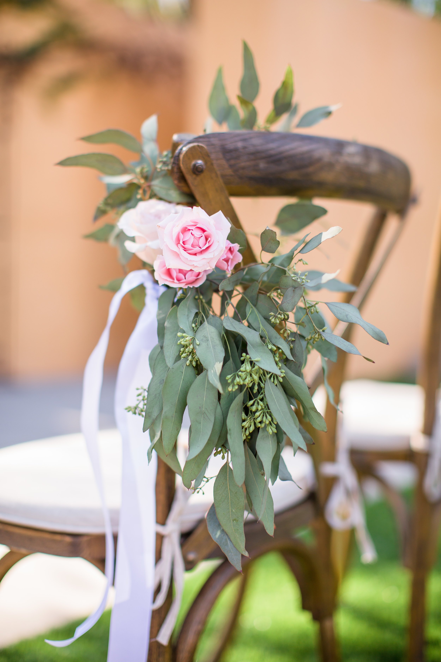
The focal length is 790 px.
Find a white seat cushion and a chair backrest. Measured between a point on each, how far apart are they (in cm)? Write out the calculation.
White seat cushion: at (381, 414), depth ~ 156.3 cm
Chair backrest: at (295, 179), depth ~ 85.4 cm
Difference across the image ~ 40.6 cm
Depth difference = 156.3 - 85.4 = 70.9 cm
Total distance = sqrt(difference across the image**2 + depth difference**2) = sqrt(40.6**2 + 70.9**2) = 81.7 cm
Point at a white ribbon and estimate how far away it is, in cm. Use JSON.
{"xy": [170, 562], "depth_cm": 88.6}
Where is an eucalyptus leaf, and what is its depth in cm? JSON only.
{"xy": [175, 401], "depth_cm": 72.9}
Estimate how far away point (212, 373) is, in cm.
70.1
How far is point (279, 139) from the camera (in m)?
0.84
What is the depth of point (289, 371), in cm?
73.7
